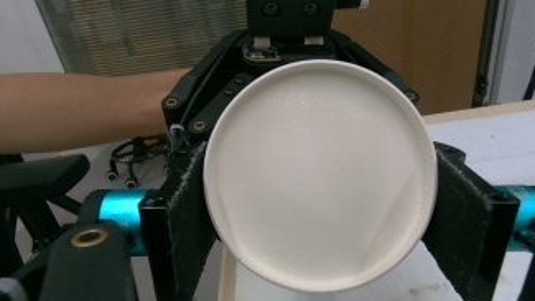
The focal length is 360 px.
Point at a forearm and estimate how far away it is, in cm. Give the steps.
Position in the image: (51, 109)
Opposite edges: (60, 72), (62, 151)
Apparent span = √((62 - 60)² + (151 - 72)²) = 79 px
Physical span ≈ 7.6 cm
Depth = focal length · physical span / apparent span = 360 · 7.6 / 79 = 34.6 cm
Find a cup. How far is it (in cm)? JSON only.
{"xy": [318, 171], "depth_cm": 9.0}
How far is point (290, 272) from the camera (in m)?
0.090
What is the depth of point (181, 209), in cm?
8.0
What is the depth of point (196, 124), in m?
0.164
